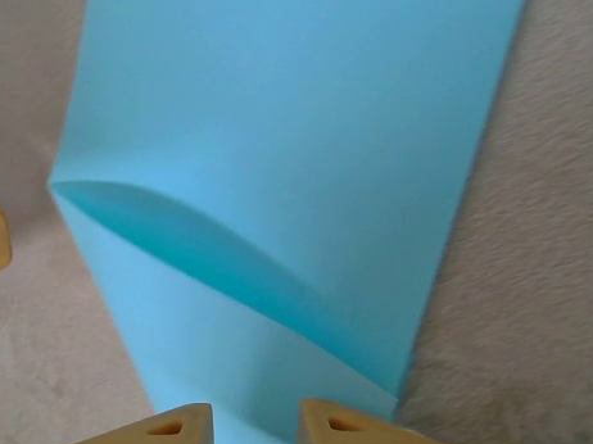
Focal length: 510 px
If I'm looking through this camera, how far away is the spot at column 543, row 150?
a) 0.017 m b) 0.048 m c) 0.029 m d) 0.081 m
d
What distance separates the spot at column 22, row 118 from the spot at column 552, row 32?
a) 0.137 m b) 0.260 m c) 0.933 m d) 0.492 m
a
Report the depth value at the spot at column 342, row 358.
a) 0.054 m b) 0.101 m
b
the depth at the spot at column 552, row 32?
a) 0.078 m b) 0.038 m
a
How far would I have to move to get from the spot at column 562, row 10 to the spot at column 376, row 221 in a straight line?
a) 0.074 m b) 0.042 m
b
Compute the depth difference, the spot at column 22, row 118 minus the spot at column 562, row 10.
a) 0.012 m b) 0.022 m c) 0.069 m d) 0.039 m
c
